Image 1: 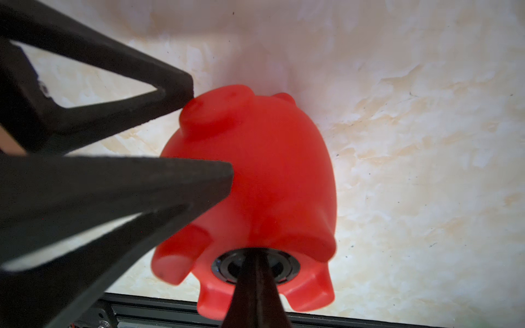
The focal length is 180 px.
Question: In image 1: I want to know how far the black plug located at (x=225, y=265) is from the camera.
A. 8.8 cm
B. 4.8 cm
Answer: A

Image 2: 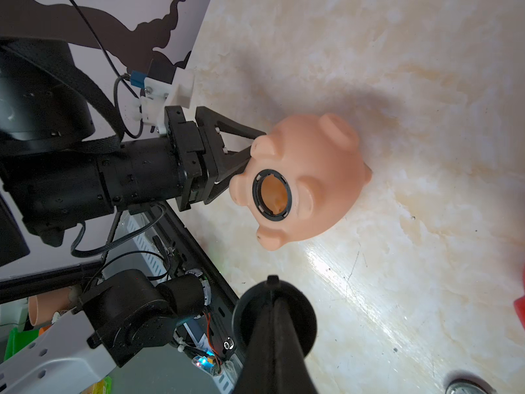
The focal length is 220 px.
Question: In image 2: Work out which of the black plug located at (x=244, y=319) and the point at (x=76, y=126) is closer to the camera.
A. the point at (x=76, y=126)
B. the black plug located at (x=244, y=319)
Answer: B

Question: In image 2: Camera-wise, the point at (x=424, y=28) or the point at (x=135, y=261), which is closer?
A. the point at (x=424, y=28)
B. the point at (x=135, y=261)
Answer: A

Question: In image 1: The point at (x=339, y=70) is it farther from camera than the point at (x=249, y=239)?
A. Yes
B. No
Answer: A

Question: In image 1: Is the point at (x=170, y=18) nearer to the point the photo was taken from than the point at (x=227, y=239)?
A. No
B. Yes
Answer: A

